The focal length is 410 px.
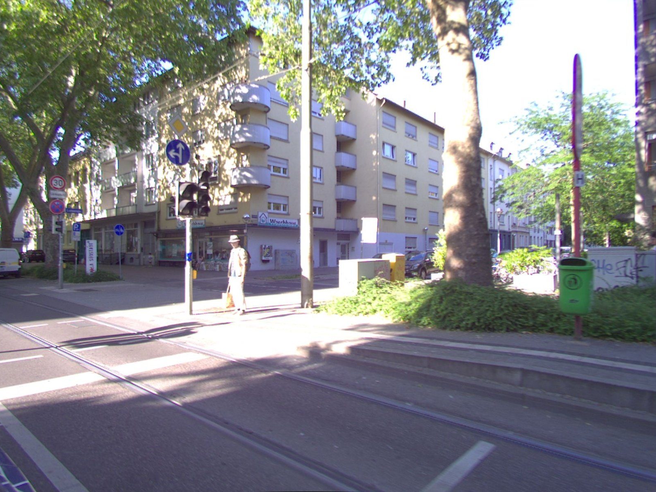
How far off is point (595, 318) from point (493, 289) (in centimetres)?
139

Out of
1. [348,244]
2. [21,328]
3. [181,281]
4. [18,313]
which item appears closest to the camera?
[21,328]

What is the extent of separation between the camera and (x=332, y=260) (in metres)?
35.2

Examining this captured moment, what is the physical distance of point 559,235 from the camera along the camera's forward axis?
16.8 metres

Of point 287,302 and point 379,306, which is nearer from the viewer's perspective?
point 379,306

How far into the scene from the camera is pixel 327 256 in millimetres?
34732

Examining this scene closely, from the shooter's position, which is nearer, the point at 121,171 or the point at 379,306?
the point at 379,306

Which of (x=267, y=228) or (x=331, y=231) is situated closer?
(x=267, y=228)

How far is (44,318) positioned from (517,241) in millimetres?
68525

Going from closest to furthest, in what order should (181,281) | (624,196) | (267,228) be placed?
(181,281) < (267,228) < (624,196)

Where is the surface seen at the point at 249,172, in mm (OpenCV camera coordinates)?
(-5283, -4752, 27106)

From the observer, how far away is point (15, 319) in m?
9.16

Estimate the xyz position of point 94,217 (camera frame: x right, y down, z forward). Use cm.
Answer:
(-2663, -314, 4567)

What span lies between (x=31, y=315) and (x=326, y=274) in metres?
19.1

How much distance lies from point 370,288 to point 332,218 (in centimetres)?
2613

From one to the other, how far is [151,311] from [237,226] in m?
19.1

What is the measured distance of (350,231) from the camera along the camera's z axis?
35924 mm

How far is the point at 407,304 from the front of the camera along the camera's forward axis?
7506mm

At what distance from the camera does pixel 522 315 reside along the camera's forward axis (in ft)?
20.9

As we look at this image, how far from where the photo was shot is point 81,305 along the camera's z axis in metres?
11.7

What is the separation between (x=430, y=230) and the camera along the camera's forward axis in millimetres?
43460

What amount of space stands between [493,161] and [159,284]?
171ft

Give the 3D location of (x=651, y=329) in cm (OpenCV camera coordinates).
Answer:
(432, 109, 565)
